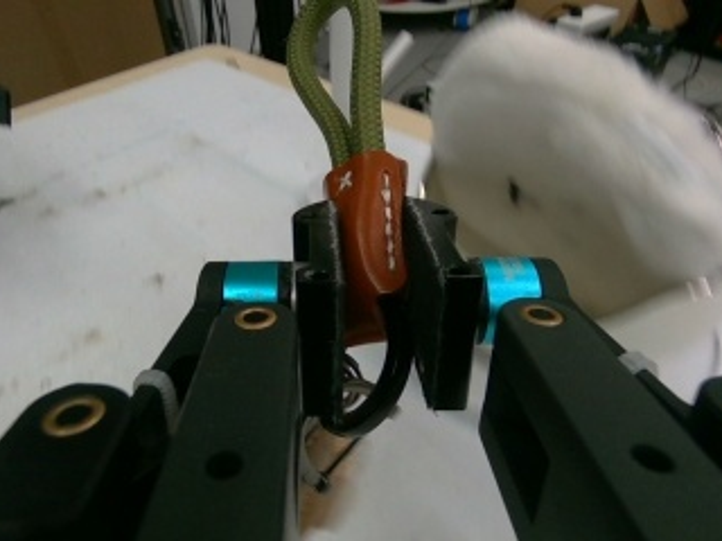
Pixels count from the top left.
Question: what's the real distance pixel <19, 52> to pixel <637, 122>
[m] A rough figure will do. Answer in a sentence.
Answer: The 3D distance between pixel <19, 52> and pixel <637, 122> comes to 1.74 metres.

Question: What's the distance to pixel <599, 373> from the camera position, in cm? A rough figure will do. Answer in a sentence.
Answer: The distance from the camera to pixel <599, 373> is 7 centimetres.

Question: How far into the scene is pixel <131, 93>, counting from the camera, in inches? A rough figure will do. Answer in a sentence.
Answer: Relative to the camera, pixel <131, 93> sits at a depth of 20 inches.

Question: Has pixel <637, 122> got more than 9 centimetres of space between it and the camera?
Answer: Yep.

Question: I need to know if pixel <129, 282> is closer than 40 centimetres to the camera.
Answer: Yep.

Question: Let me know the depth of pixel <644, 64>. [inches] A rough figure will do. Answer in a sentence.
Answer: From the lens, pixel <644, 64> is about 54 inches away.

